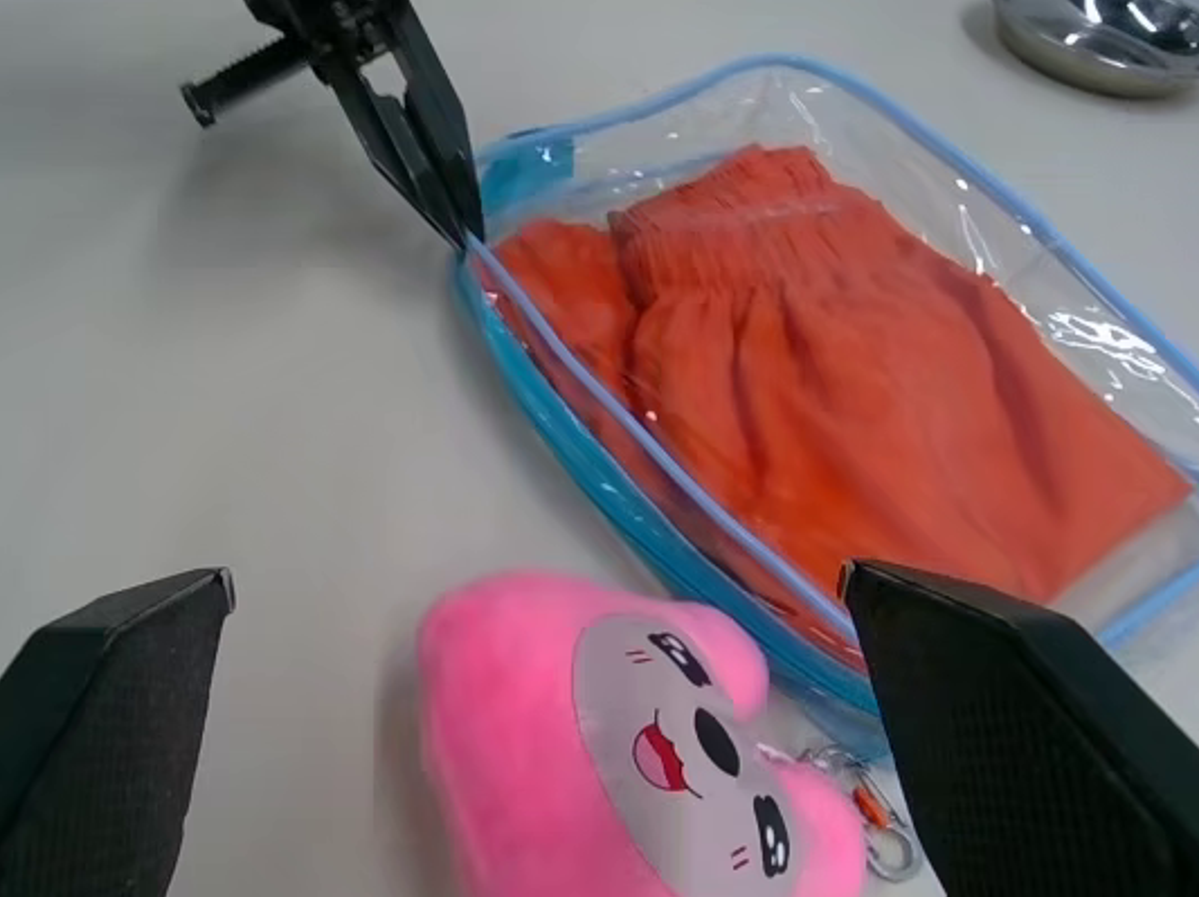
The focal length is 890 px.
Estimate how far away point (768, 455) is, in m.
0.25
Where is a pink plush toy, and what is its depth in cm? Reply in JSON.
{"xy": [644, 862], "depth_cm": 15.0}
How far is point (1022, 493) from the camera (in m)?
0.27
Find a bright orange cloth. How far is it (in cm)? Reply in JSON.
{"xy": [860, 396], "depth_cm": 26.8}
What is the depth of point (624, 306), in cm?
29.4
